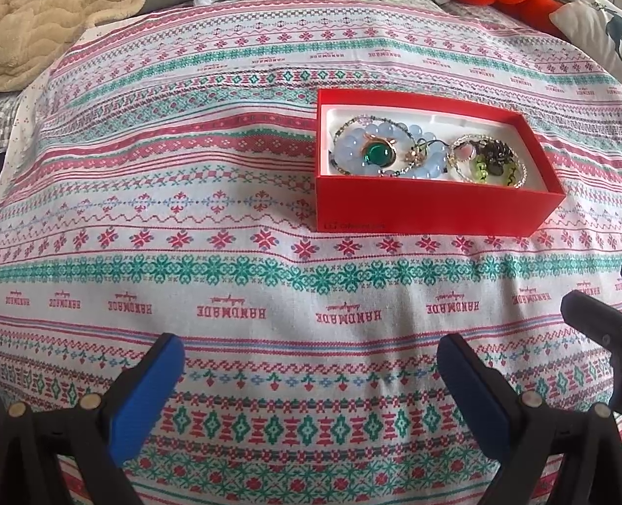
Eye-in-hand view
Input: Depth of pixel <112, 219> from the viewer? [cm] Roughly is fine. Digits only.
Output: 18
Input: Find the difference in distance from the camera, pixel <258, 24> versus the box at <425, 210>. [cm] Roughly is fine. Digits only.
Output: 14
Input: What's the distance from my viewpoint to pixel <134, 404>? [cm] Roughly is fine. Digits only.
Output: 7
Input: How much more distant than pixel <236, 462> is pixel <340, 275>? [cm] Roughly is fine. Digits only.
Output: 6
